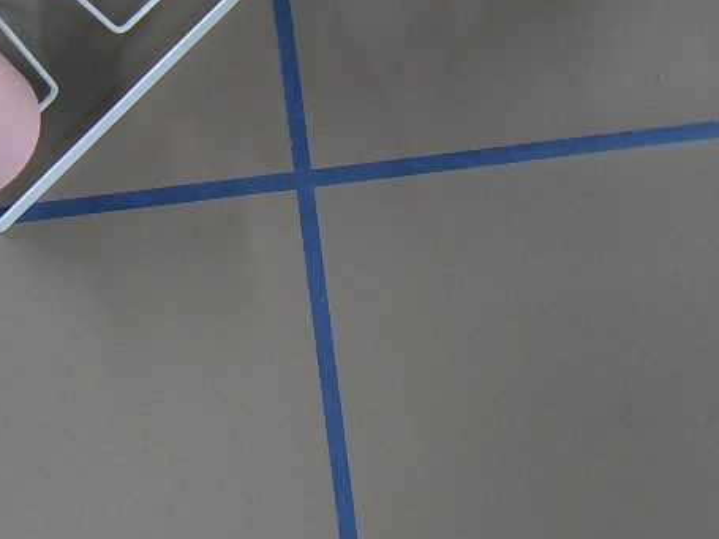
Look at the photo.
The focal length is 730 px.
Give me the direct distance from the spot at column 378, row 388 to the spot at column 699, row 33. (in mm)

272mm

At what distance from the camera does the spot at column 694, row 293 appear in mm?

422mm

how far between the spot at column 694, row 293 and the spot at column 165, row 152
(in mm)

308mm

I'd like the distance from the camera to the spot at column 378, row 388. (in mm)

409mm

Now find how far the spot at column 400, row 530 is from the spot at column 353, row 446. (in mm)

53mm

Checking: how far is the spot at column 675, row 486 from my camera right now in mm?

415mm

